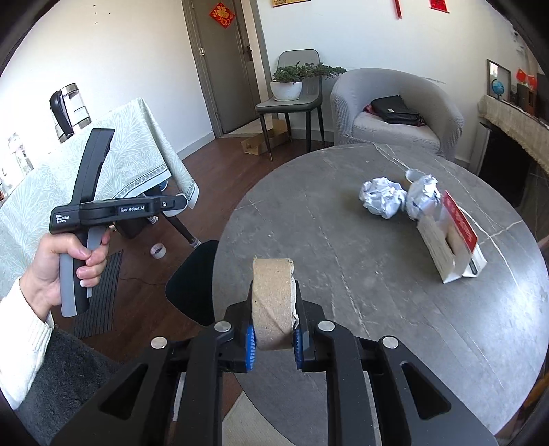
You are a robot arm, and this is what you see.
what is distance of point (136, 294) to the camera Looks like 809 mm.
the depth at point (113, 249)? Estimated at 1072 mm.
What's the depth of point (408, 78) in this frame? It's roughly 882 mm from the lens.
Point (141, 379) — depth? Somewhere near 49 mm.
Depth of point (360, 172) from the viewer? Roughly 287 mm from the viewpoint.
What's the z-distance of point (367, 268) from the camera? Roughly 174 mm.
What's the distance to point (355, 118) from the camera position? Depth: 947 mm.
